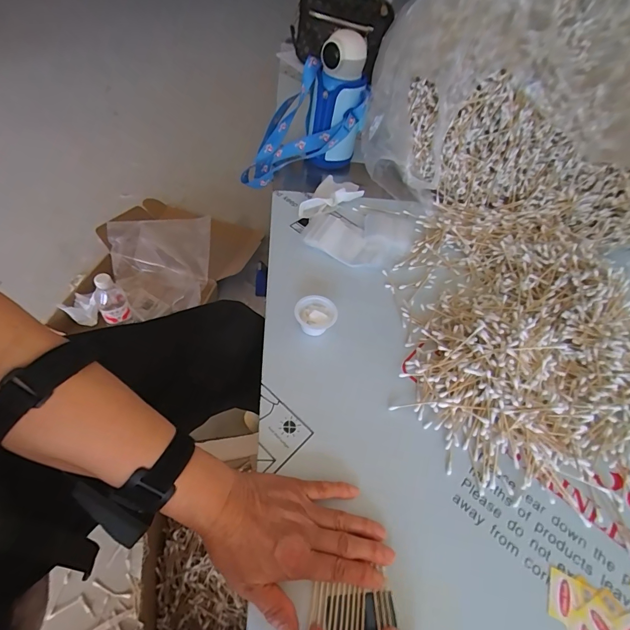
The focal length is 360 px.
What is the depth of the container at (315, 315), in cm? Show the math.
Edges: (294, 313), (337, 313)
Physical span ~ 5.8 cm
Span in pixels = 337 - 294 = 43 px
Depth = focal length * physical span / span in pixels = 360 * 5.8 / 43 = 48.6 cm
